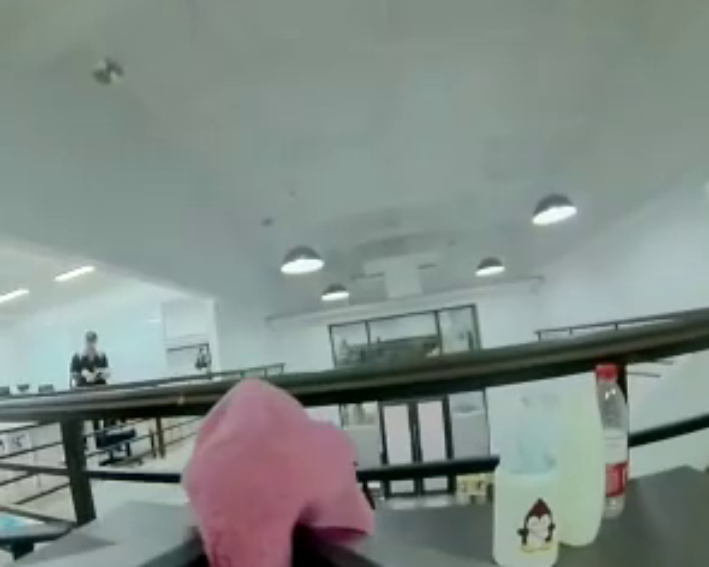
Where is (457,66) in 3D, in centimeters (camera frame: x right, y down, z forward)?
(102.9, -204.7, 332.2)

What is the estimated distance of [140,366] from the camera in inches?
204.42

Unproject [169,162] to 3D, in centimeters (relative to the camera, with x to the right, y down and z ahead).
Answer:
(-195.1, -140.4, 359.9)

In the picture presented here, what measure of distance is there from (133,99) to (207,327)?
3697mm

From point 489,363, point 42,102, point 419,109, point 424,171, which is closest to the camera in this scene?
point 489,363

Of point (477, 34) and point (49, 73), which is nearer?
point (49, 73)

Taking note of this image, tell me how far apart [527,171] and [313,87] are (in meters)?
3.447

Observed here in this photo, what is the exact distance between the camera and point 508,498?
393mm

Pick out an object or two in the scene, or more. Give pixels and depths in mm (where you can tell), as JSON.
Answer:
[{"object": "cloth", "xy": [253, 534]}, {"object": "white bottle", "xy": [532, 505], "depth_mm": 377}]

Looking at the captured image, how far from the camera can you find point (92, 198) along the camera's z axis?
268.5cm

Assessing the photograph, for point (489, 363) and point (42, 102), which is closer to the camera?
point (489, 363)

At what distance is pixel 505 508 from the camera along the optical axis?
0.393 metres

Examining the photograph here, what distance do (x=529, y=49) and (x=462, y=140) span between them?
4.676 feet

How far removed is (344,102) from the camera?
11.710ft

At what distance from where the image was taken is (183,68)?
2.640 m

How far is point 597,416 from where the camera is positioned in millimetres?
446

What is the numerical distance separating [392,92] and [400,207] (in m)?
2.347

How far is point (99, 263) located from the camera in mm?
2858
